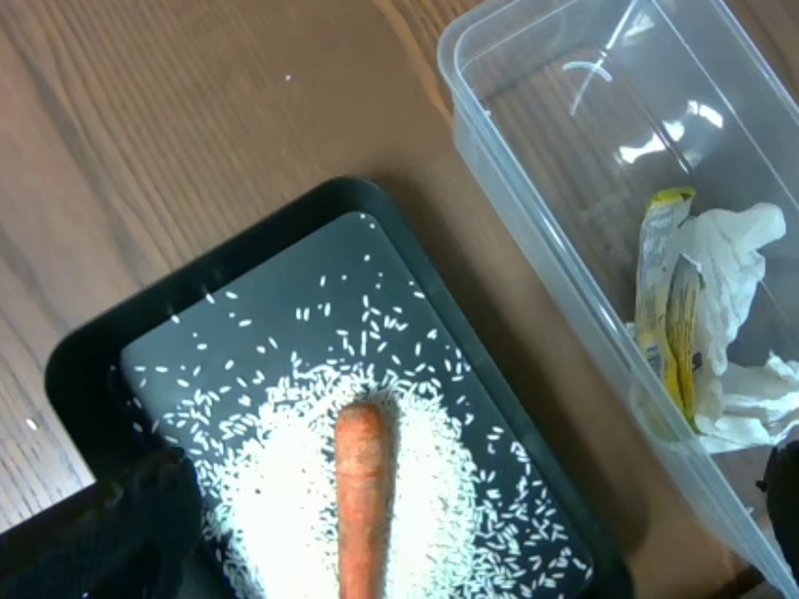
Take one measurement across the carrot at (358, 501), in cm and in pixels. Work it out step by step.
Real size ≈ 2.4 cm
Endpoints: (338, 501), (385, 501)
Size in the image = 385 - 338 = 47 px
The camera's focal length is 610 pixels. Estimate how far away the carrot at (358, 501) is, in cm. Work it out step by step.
Distance = focal length * real size / size in the image = 610 * 2.4 / 47 = 31.1 cm
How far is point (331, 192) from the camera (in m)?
0.32
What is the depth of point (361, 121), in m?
0.36
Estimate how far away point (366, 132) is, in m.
0.36
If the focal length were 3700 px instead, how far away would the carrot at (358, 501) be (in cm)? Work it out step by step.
Distance = focal length * real size / size in the image = 3700 * 2.4 / 47 = 188.9 cm
